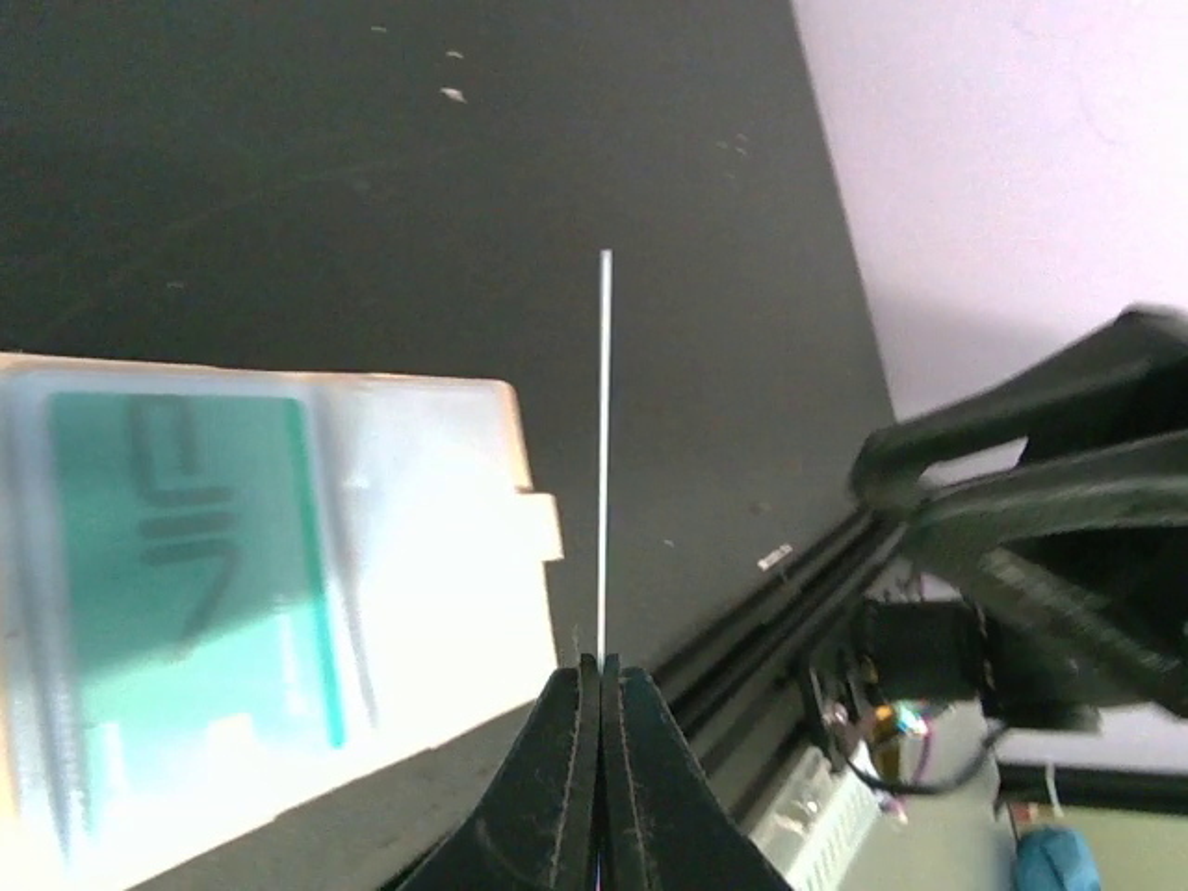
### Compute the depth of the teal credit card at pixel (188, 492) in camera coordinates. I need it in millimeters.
About 153mm.

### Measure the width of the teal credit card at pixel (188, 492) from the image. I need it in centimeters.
I'd put it at 5.2cm.

